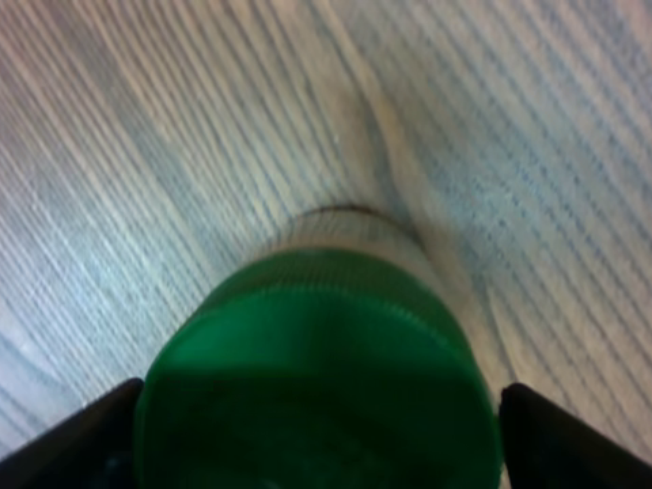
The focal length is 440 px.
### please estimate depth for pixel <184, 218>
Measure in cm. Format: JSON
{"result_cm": 16}

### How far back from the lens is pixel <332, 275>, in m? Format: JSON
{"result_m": 0.07}

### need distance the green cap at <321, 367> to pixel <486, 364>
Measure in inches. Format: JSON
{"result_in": 4}

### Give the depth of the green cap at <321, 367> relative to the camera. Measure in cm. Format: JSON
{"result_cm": 7}

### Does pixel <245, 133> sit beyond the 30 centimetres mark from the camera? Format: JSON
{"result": false}

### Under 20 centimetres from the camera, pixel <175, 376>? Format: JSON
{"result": true}

